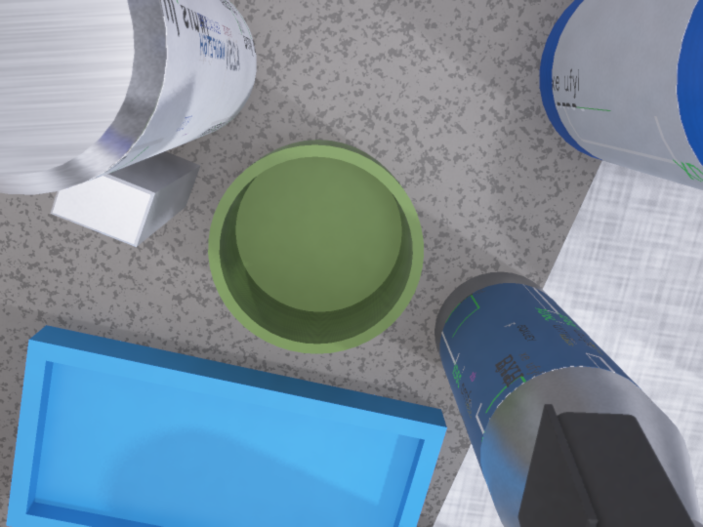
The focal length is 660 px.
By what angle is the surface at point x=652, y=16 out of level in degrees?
90

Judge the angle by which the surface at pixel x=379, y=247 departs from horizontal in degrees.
0

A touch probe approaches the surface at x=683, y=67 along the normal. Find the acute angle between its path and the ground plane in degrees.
0

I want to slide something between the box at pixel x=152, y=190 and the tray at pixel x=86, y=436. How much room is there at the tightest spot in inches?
2.3

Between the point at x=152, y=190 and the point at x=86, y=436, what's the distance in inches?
5.2

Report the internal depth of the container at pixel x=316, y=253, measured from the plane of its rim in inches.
1.2

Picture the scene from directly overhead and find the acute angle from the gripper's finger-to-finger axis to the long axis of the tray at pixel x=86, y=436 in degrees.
11

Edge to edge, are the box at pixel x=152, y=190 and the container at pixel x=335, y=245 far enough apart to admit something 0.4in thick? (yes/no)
yes

